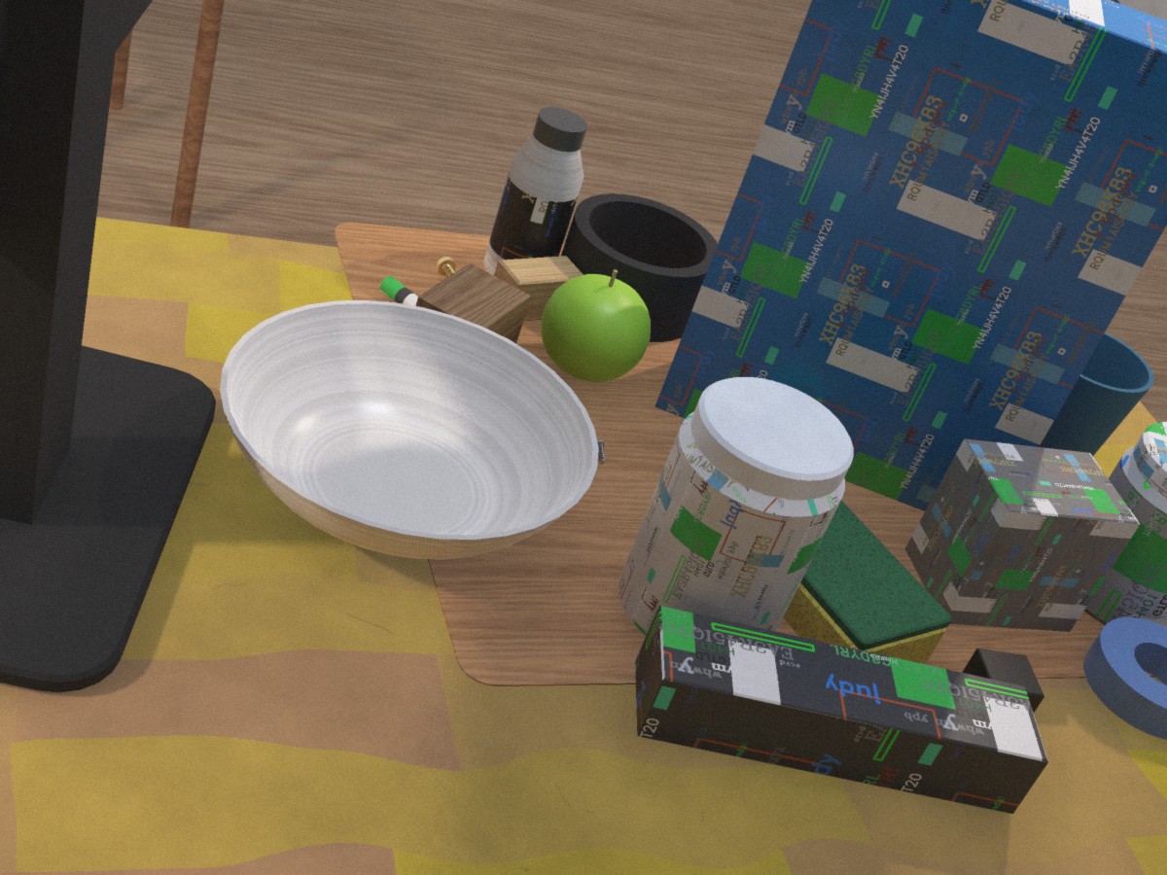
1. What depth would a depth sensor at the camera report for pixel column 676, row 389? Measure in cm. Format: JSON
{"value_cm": 88.0}
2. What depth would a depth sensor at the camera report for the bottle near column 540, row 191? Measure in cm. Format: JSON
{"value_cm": 91.4}
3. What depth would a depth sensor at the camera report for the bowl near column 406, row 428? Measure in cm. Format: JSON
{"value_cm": 80.0}
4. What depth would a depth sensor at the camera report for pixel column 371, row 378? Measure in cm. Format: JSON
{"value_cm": 80.3}
